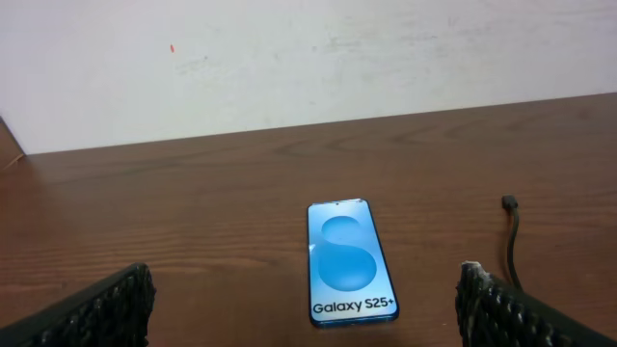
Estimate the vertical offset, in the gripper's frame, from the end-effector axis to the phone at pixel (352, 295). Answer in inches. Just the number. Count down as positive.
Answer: 5.6
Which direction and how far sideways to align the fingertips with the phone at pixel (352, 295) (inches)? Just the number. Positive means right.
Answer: 1.4
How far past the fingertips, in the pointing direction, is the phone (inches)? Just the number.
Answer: 5.0
